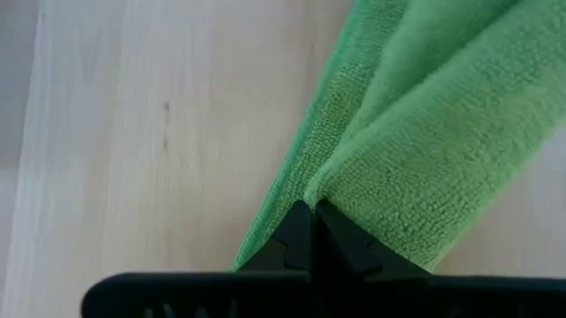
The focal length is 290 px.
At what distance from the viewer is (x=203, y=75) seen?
108 mm

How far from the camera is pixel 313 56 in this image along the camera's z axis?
10.1cm

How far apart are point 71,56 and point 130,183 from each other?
0.191ft

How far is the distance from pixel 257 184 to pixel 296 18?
6.3 cm

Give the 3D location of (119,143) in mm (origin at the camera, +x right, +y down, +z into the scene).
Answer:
(-65, -7, 111)

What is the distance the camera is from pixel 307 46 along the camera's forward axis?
3.99 inches

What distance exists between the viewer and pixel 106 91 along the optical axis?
0.112 meters

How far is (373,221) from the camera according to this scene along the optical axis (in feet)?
0.314

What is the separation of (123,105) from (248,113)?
0.165ft

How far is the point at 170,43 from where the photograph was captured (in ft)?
0.360

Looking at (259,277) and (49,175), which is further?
(49,175)

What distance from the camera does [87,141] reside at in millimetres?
113

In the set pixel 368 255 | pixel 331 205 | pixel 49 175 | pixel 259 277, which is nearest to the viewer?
pixel 259 277

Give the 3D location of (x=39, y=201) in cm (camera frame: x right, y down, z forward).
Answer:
(-10.0, 1.6, 11.5)

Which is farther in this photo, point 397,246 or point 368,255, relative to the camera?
point 397,246

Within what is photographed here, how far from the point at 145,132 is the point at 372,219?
90mm

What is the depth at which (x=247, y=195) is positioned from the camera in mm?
104

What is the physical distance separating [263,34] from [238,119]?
0.033 metres

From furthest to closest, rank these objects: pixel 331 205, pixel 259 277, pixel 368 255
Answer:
1. pixel 331 205
2. pixel 368 255
3. pixel 259 277

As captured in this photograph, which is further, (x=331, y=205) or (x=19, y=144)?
(x=19, y=144)

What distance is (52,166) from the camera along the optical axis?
0.375 ft

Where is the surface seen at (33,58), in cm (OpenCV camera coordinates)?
(-10.4, -4.3, 11.7)

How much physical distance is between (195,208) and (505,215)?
0.106 m
